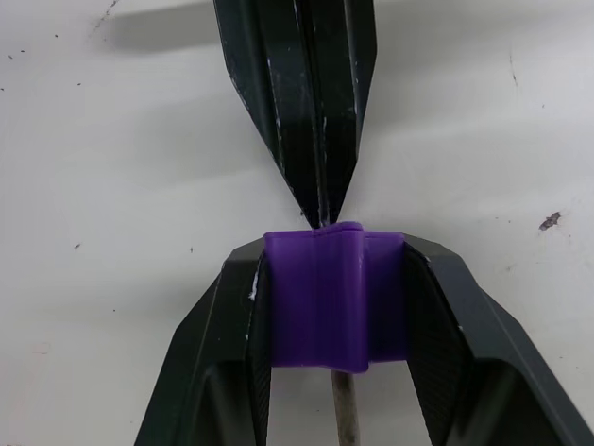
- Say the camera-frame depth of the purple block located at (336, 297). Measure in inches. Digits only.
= 3
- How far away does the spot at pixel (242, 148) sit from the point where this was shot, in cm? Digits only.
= 11
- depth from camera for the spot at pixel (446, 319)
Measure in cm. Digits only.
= 6
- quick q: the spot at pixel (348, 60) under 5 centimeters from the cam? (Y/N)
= N
